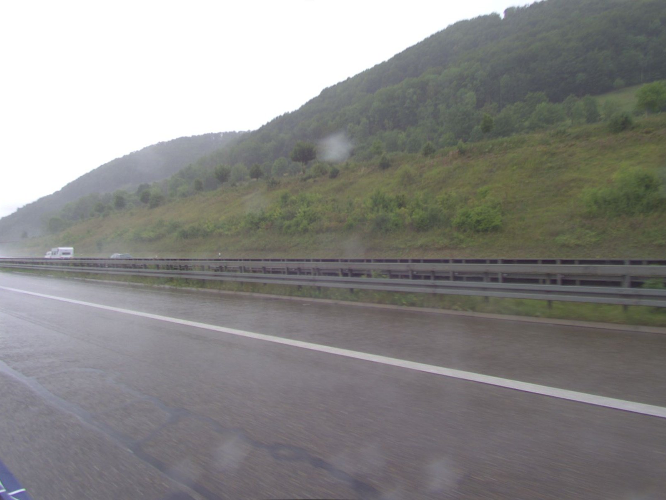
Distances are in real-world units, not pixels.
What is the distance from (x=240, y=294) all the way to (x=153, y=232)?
69.2 meters

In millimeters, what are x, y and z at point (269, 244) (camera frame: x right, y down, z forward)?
(-7747, -602, 50017)

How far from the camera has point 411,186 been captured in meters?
52.7

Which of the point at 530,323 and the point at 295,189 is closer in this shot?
the point at 530,323

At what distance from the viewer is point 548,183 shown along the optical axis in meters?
39.3

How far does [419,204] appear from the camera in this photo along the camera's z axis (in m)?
41.7

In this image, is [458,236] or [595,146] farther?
[595,146]

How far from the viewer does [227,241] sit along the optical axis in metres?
58.7

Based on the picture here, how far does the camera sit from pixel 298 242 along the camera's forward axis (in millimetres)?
46989

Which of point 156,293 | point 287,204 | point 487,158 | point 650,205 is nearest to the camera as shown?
point 156,293

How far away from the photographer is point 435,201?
44660 mm

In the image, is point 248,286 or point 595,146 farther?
point 595,146

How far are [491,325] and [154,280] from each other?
53.5 feet

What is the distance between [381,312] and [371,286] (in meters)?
0.75

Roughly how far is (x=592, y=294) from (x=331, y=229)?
38136 millimetres

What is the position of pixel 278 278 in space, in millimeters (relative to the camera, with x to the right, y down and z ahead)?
(-1871, 929, 13962)

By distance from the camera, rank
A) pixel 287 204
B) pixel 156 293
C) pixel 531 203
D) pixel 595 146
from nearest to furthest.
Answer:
1. pixel 156 293
2. pixel 531 203
3. pixel 595 146
4. pixel 287 204

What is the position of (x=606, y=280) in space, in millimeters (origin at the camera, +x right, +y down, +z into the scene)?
(6300, 689, 9934)

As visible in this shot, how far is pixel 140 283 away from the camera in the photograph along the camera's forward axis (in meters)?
20.5

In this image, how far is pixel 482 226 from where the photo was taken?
34480mm

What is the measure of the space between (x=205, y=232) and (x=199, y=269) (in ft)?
162

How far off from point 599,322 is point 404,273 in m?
5.90

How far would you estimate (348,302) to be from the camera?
12.2 m
